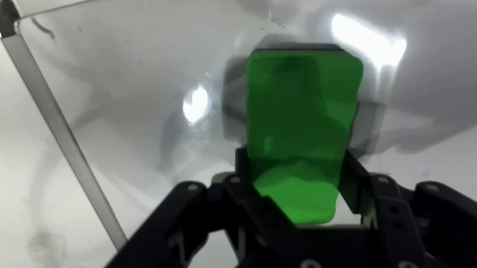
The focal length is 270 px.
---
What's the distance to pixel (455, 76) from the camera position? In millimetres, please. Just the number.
147

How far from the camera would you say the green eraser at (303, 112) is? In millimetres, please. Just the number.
137

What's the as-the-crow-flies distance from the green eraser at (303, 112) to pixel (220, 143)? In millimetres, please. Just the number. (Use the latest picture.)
64

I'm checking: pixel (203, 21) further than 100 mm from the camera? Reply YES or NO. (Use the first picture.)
YES

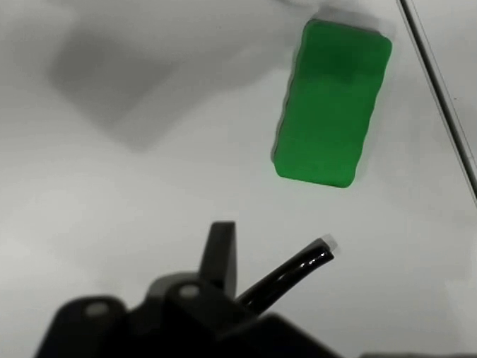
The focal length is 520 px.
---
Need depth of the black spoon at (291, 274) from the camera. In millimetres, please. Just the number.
390

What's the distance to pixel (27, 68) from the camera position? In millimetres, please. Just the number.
340

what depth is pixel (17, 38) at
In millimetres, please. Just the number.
334

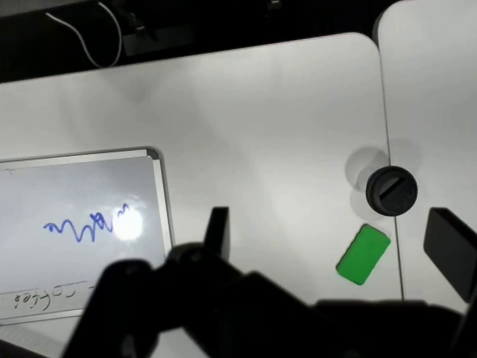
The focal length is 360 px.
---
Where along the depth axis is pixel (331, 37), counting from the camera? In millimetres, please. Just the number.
598

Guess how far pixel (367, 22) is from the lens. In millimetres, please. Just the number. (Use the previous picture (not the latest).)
334

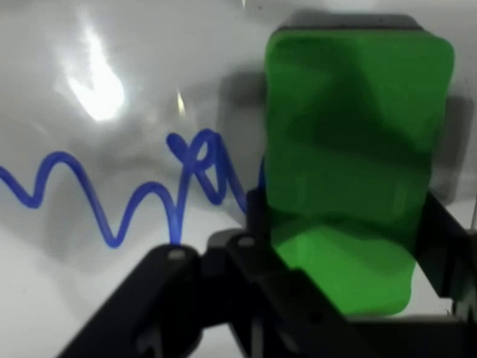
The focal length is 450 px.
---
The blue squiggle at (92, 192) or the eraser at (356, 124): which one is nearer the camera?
eraser

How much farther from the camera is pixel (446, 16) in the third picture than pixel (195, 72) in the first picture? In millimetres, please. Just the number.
432

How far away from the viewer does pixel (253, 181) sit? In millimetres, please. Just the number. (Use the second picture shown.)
371

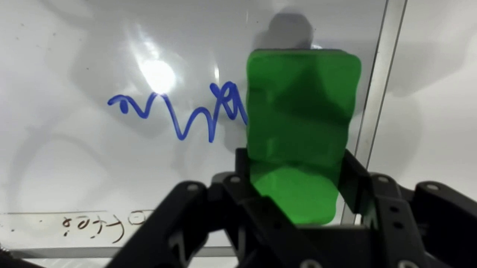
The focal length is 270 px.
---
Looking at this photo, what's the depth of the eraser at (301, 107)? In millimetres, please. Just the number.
146

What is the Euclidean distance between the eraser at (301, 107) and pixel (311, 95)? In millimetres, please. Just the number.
8

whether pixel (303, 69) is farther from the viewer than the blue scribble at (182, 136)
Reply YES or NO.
NO

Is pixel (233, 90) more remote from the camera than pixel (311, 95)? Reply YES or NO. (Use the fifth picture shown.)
YES

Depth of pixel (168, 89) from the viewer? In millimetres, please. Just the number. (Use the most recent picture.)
209

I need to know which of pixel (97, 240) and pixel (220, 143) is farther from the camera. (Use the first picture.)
pixel (97, 240)

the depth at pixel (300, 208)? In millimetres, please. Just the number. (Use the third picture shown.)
650

